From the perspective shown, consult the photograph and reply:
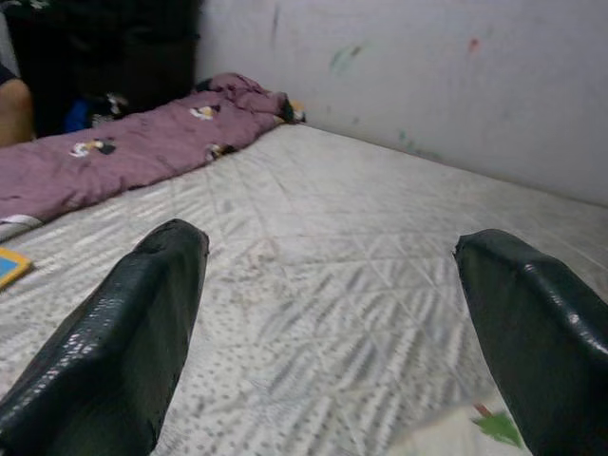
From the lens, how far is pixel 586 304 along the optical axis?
0.06m

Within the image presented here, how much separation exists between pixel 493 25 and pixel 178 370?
1.34 m

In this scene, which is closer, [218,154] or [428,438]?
[428,438]

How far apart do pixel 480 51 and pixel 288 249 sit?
0.90m

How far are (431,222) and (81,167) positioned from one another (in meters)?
0.86

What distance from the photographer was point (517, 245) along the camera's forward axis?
84mm

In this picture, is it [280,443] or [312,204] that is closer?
[280,443]

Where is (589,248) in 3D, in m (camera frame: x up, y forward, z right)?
(-0.062, 0.926, 0.684)

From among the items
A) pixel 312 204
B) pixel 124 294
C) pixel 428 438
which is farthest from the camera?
pixel 312 204

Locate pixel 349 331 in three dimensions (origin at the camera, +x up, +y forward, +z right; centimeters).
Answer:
(-17.1, 60.7, 7.1)

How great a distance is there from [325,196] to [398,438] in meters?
0.67

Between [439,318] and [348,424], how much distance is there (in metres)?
0.27

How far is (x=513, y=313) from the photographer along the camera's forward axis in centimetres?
7.7

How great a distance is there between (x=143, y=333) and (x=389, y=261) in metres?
0.75

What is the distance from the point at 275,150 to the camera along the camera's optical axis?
4.068 feet

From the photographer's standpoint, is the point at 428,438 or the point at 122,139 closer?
the point at 428,438

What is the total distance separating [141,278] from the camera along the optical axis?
6.8 cm

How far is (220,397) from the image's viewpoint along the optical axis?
1.586 feet

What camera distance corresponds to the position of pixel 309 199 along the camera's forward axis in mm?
978

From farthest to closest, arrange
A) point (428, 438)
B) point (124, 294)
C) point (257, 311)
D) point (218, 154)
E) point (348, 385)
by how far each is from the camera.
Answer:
1. point (218, 154)
2. point (257, 311)
3. point (348, 385)
4. point (428, 438)
5. point (124, 294)

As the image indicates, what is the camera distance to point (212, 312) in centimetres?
60.9

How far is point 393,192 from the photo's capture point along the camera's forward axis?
1.07m

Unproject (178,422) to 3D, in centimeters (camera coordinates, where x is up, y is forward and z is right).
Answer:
(-23.3, 45.1, -14.7)
